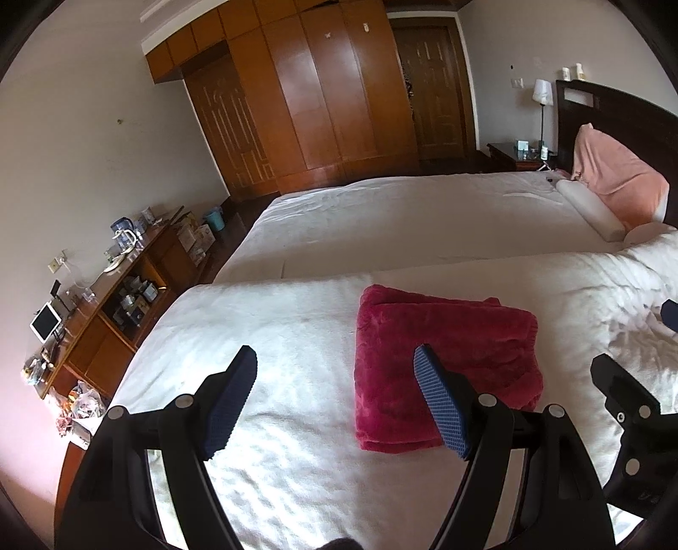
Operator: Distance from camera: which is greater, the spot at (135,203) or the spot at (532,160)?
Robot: The spot at (135,203), by depth.
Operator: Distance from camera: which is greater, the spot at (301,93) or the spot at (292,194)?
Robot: The spot at (301,93), by depth.
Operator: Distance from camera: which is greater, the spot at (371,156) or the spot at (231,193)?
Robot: The spot at (231,193), by depth.
